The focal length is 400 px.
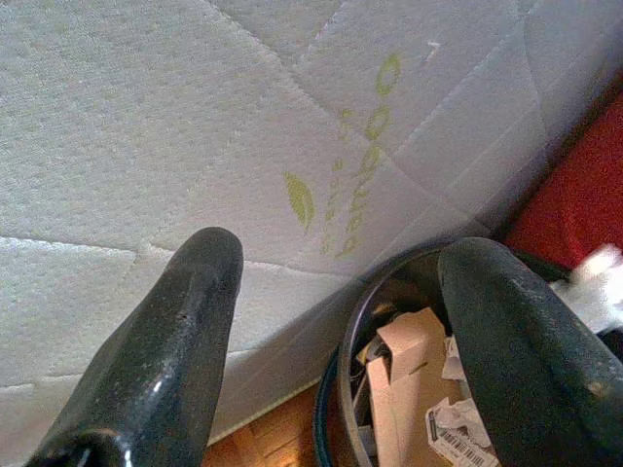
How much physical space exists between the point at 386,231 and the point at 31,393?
26.7 cm

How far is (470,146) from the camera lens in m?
0.297

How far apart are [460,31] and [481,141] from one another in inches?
4.75

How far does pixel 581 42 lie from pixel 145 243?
0.314 m

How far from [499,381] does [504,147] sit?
1.004 feet

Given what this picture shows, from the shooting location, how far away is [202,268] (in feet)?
0.257

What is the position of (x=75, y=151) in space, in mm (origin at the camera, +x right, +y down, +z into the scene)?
(-82, -29, 135)

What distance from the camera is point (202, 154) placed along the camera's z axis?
16.6cm

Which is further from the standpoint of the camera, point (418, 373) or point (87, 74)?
point (418, 373)

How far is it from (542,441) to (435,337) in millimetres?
371

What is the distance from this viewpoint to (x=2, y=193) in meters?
0.133

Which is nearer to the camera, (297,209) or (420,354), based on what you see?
(297,209)

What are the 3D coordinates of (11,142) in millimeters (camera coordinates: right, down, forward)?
(-94, -29, 122)

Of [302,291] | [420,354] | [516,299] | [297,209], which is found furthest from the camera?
[420,354]

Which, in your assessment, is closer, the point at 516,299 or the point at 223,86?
the point at 516,299

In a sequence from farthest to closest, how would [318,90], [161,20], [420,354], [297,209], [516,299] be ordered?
[420,354]
[297,209]
[318,90]
[161,20]
[516,299]

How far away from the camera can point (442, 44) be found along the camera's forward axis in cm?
19.6

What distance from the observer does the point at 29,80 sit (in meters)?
0.112

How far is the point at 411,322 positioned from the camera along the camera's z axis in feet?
1.363

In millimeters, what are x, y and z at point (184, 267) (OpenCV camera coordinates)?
(-25, 6, 78)

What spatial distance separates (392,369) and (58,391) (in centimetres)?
28.0

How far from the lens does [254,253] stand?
0.807 feet

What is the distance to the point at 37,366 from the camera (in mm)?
214
